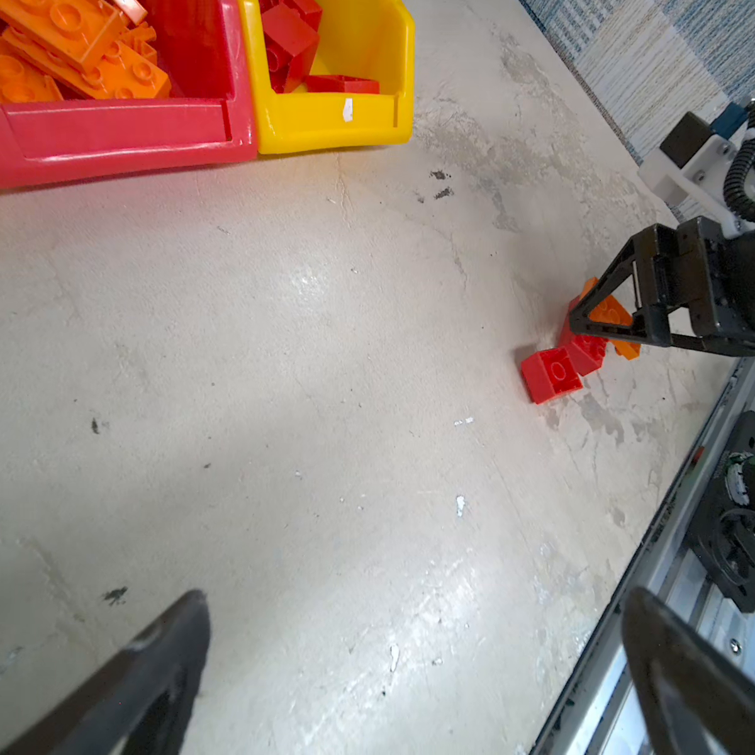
- the red bin @ 33,143 left/right from fingers: 15.8 centimetres left
- tool tip to the yellow bin @ 365,48 along axis: 30.6 centimetres
- gripper-frame offset to the orange lego @ 8,80: 19.3 centimetres left, 11.1 centimetres up and 18.0 centimetres forward
- offset from gripper axis to the yellow bin @ 365,48: 3.1 centimetres left and 14.1 centimetres up
- the red bin @ 33,143 approach depth from the fingertips: 13.8 centimetres
